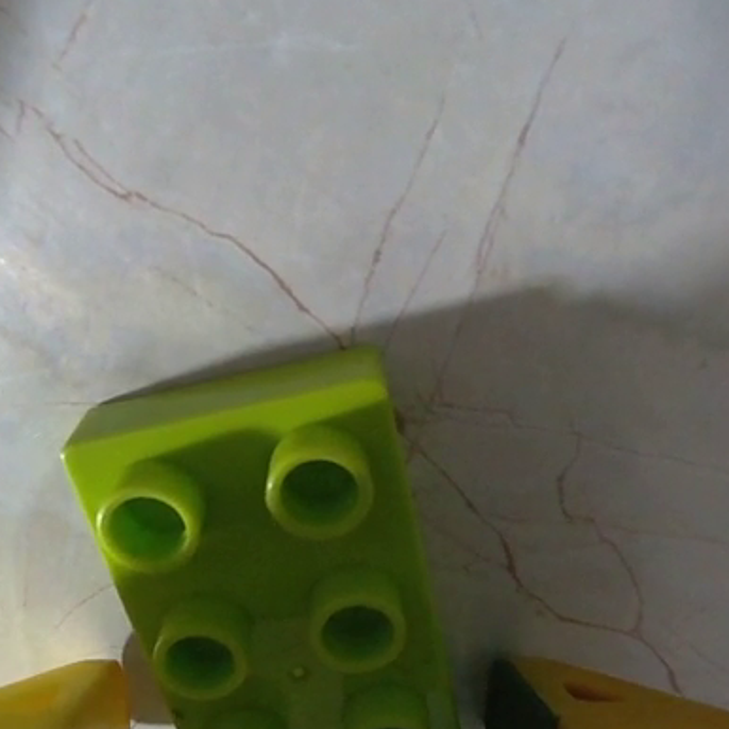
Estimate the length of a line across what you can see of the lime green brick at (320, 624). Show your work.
Physical size ≈ 2.9 cm
Edge pixels: (151, 662), (431, 601)
Size in pixels = sqrt((431 - 151)^2 + (662 - 601)^2) = 287 px
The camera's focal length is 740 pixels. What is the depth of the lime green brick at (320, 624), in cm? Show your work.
Depth = focal length * physical size / size in pixels = 740 * 2.9 / 287 = 7.5 cm
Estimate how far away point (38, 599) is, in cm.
8.8
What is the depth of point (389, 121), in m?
0.066
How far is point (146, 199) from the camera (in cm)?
6.9
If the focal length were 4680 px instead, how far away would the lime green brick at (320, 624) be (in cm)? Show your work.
Depth = focal length * physical size / size in pixels = 4680 * 2.9 / 287 = 47.3 cm
